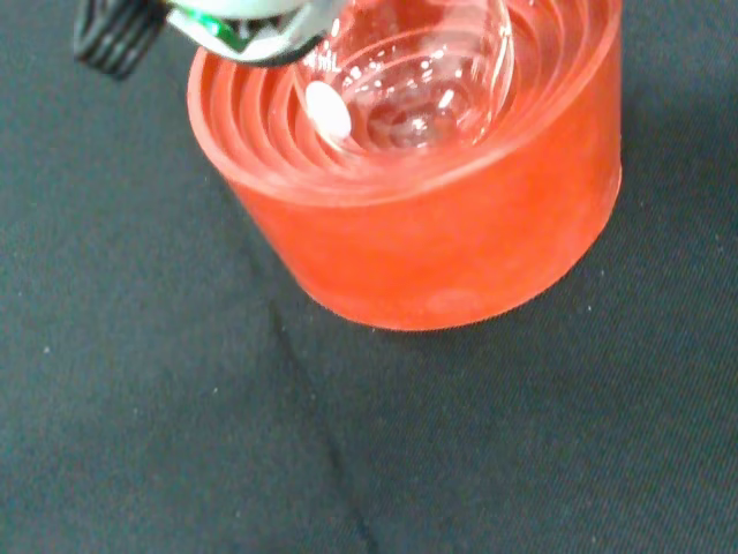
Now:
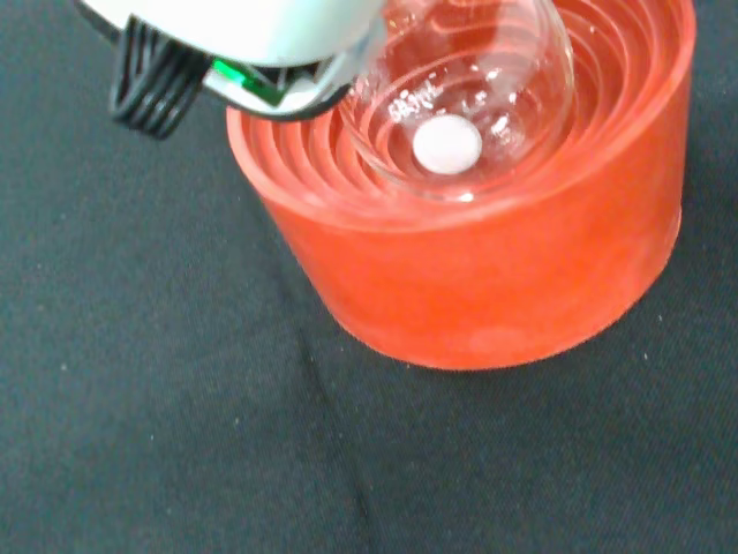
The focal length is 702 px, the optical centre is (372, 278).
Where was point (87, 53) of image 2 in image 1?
[46, 41]
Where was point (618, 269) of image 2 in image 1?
[560, 229]
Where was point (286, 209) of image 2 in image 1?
[248, 189]
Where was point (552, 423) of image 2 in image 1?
[507, 374]
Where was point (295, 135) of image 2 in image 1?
[254, 117]
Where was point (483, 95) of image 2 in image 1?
[430, 72]
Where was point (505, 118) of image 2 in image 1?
[451, 92]
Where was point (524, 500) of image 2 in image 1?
[483, 445]
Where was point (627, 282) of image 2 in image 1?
[570, 241]
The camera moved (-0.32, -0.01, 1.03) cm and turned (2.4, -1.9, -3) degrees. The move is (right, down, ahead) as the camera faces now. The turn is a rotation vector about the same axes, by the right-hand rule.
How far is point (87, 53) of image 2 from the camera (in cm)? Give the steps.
In image 1: (46, 41)
Lens distortion: small
Without the rotation = (46, 41) rotated by (-2.4, 1.9, 3) degrees = (90, 61)
Shift in y = 61 - 53 = 8 px, too small to triangulate
Depth ≈ 27.5 cm
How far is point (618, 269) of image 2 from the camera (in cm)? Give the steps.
In image 1: (560, 229)
Lens distortion: small
Without the rotation = (560, 229) rotated by (-2.4, 1.9, 3) degrees = (586, 269)
Shift in x = 586 - 618 = -32 px
Pixels from centre = 586 - 372 = 214 px
Depth = (focal length · move right - pixels from centre · move ahead) / shift = (702 · (-0.32) - 214 · 1.03) / (-32) = (-224.64 - 220.42) / (-32) = -445.06 / (-32) = 13.9 cm
